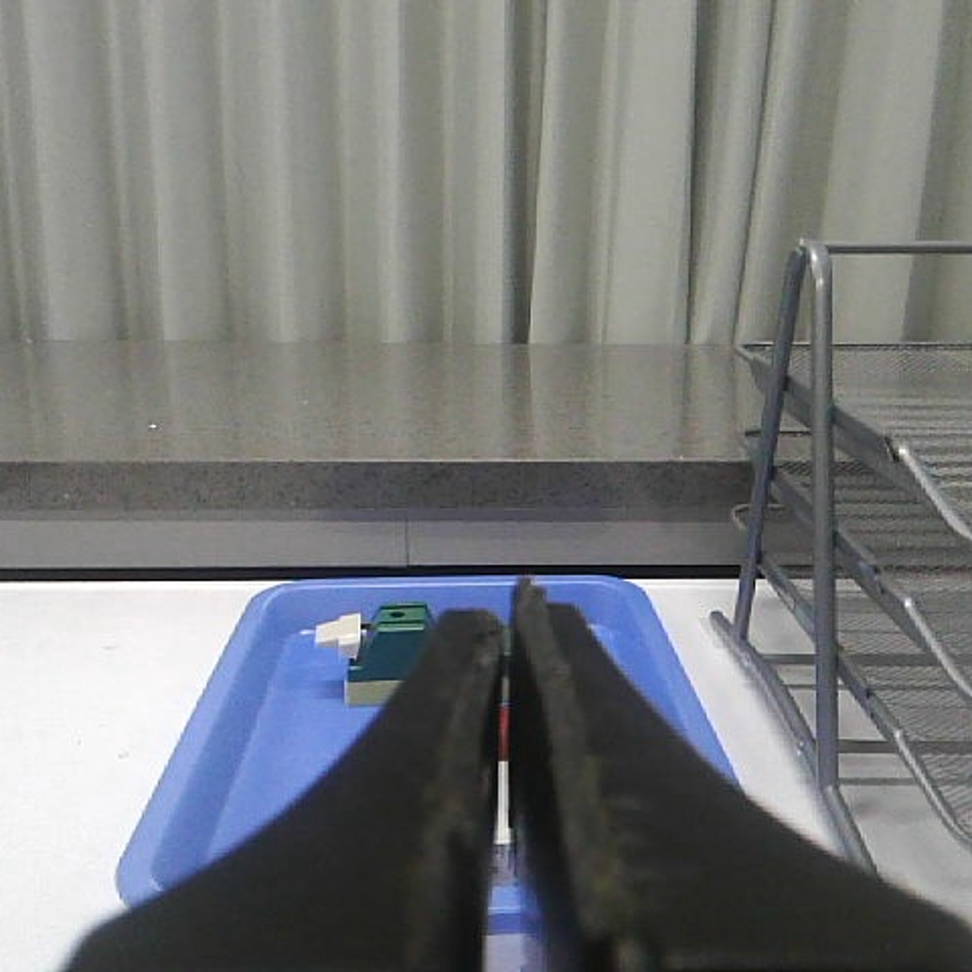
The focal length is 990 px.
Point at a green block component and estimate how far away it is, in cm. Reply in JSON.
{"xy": [397, 628], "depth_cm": 56.2}
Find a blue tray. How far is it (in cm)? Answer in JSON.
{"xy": [272, 723], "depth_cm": 54.9}
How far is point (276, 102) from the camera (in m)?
1.165
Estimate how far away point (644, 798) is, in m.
0.074
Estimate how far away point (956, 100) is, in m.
1.245
